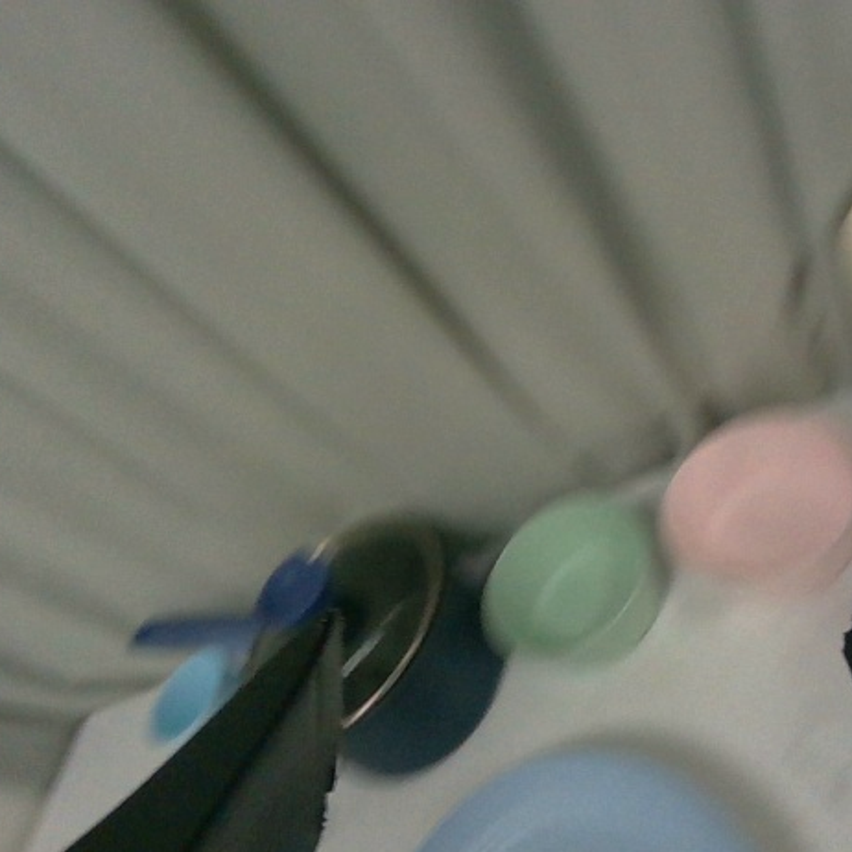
To bring the fingertips to the blue plate at <587, 819>, the gripper must move 3.7 cm to the right, 30.8 cm down and 17.2 cm forward.
